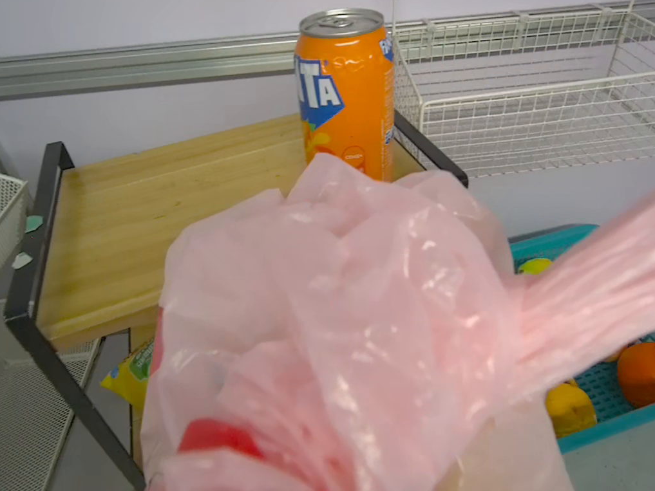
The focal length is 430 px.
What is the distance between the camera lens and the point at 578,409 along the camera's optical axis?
19.67 inches

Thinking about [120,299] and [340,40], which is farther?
[120,299]

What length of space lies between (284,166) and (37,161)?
0.379 meters

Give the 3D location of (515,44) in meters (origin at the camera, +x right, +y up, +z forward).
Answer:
(0.208, 0.208, 0.472)

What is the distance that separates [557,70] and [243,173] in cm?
40.5

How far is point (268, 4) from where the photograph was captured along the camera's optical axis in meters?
0.450

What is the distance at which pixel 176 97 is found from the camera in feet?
1.689

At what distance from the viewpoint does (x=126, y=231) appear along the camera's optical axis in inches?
12.87

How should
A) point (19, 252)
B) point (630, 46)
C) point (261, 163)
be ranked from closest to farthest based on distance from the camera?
point (19, 252) < point (261, 163) < point (630, 46)

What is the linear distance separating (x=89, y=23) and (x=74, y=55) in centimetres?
3.7

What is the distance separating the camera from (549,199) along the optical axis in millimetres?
649

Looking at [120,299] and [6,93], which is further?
[6,93]

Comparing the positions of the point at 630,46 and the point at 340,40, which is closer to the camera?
the point at 340,40

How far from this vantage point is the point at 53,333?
26.4 cm

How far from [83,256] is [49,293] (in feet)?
0.107

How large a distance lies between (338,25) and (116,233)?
0.210 meters

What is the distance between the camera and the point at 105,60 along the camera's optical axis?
0.458 metres

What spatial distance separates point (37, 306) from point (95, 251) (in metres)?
0.059

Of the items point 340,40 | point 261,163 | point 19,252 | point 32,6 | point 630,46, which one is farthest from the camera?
point 630,46

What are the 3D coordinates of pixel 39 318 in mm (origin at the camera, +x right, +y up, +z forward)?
(-177, -42, 273)

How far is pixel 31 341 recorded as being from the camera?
0.253 meters

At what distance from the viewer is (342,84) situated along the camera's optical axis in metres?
0.261

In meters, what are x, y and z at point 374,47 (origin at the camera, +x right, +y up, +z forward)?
(0.028, 0.109, 0.255)
